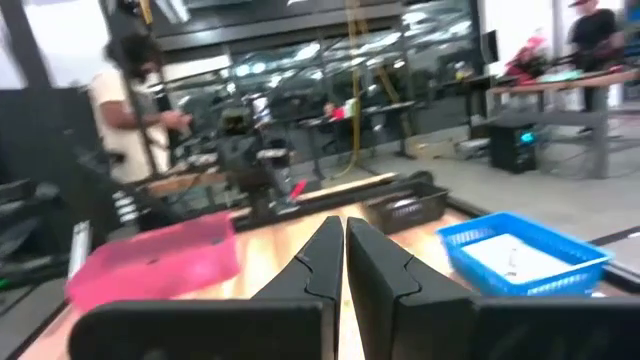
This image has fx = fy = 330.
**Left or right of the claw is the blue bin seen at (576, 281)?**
right

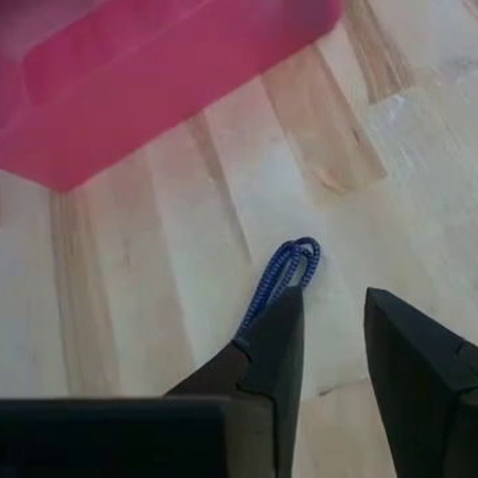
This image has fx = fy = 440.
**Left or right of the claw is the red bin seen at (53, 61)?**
left

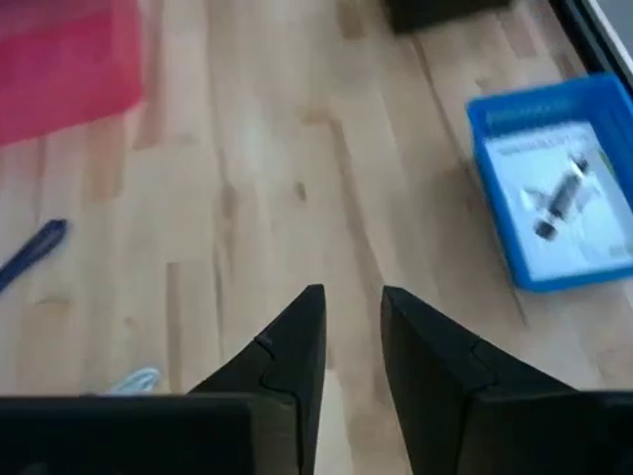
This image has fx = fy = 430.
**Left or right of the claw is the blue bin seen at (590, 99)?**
right

